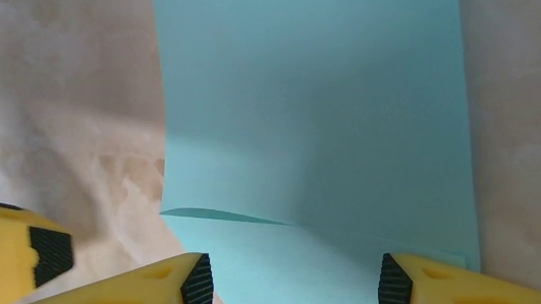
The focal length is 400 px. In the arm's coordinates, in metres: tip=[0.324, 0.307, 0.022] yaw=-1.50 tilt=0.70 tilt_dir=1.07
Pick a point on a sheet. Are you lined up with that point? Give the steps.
Sheet: pixel (307, 56)
Going straight down, the gripper lands at: (326, 254)
Gap right in the picture ≈ -0.006 m
Gap up in the picture ≈ 0.051 m
Picture right, in the arm's axes = (cos(yaw), sin(yaw)) = (cos(-1.50), sin(-1.50)) = (0.071, -0.997)
Picture up, in the arm's axes = (-sin(yaw), cos(yaw)) = (0.997, 0.071)
Move = gap right × picture right + gap up × picture up = -0.006 × (0.071, -0.997) + 0.051 × (0.997, 0.071) = (0.050, 0.010) m
Target = tip + move = (0.324, 0.307) + (0.050, 0.010) = (0.374, 0.317) m
Distance to move = √(0.050² + 0.010²) = 0.051 m
Lined up (within 0.02 m)? 0.051 ≥ 0.02, so no
